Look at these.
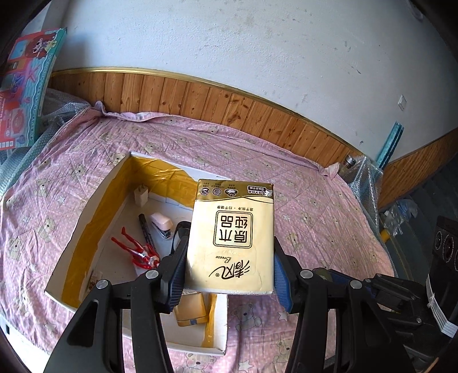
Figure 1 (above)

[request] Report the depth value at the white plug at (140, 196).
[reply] Approx. 350 mm
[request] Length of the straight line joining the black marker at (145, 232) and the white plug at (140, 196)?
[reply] Approx. 82 mm
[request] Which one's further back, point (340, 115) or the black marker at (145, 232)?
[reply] Point (340, 115)
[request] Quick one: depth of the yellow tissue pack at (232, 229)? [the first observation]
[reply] Approx. 103 mm
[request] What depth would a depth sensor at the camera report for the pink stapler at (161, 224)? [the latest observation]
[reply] Approx. 318 mm
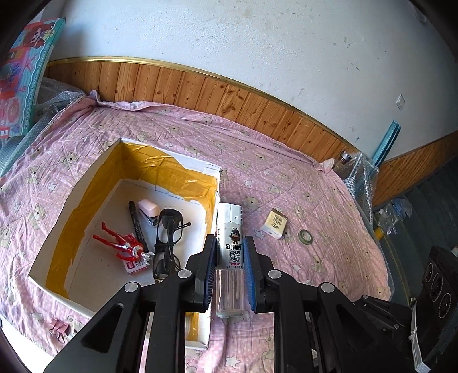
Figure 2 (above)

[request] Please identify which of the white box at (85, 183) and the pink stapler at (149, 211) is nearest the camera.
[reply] The white box
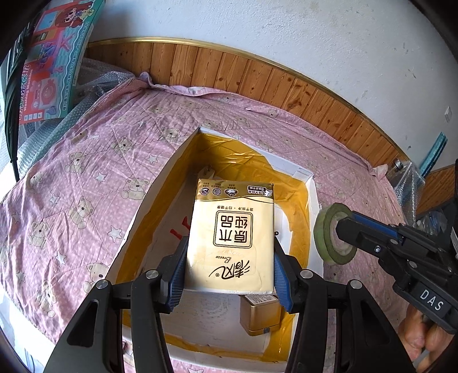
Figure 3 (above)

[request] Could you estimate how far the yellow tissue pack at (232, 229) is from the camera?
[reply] Approx. 103 mm
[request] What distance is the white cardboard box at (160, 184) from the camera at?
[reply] Approx. 215 mm
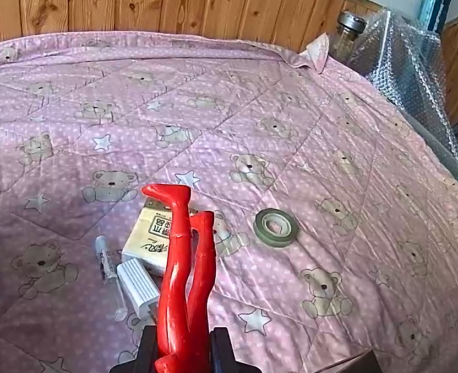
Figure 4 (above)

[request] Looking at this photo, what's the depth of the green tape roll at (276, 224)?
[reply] Approx. 382 mm
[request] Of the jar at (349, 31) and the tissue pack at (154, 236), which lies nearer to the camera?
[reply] The tissue pack
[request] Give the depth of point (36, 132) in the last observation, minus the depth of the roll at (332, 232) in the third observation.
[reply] 294 mm
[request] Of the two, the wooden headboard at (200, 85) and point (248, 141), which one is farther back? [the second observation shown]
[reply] Point (248, 141)
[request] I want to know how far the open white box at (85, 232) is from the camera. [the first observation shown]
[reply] Approx. 203 mm
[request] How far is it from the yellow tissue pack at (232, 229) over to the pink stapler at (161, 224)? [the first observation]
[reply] Approx. 254 mm
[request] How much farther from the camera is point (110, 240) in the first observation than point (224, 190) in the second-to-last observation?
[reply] 170 mm
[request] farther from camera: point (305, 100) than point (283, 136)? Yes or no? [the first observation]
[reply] No
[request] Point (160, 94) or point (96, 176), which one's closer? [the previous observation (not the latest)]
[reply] Point (96, 176)
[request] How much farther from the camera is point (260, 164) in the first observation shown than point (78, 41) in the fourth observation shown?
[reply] 118 mm
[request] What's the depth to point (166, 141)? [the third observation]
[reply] Approx. 409 mm
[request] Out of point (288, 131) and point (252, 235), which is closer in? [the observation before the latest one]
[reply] Point (252, 235)
